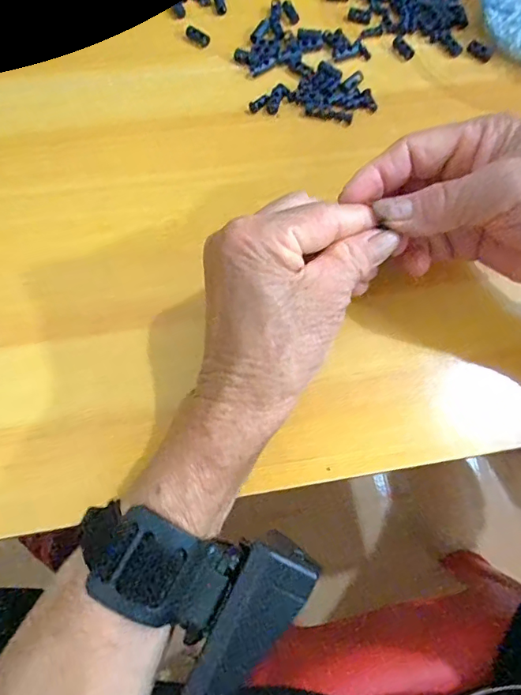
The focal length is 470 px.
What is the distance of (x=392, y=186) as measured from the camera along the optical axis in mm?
241

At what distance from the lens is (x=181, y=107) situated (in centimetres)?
33.6

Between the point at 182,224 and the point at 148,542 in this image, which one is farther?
the point at 182,224

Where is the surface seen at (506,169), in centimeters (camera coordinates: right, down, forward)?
(10.8, -7.8, 20.6)

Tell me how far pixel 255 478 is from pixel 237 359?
0.243ft

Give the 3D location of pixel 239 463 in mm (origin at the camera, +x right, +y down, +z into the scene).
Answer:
(-9, 48, 195)

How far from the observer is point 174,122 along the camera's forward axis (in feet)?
1.090

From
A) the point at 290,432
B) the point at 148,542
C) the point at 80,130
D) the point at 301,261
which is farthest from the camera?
the point at 80,130

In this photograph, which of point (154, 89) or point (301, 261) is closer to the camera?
point (301, 261)

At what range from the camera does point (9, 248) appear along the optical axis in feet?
0.954

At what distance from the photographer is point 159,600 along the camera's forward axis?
0.182 meters

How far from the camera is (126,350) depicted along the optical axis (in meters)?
0.266

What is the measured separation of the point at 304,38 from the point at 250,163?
0.118m

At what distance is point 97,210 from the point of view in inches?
12.13

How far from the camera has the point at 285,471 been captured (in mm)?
243

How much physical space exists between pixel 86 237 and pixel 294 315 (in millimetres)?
168

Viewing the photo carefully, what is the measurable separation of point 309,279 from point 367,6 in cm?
28.6

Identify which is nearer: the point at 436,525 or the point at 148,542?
the point at 148,542

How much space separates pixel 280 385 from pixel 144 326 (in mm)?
111

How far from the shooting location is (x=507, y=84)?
1.137 feet

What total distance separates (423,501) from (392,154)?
596 millimetres

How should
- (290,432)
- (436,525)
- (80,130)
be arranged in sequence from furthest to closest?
(436,525)
(80,130)
(290,432)

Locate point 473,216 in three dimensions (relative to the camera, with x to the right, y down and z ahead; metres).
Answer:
(0.098, -0.061, 0.216)
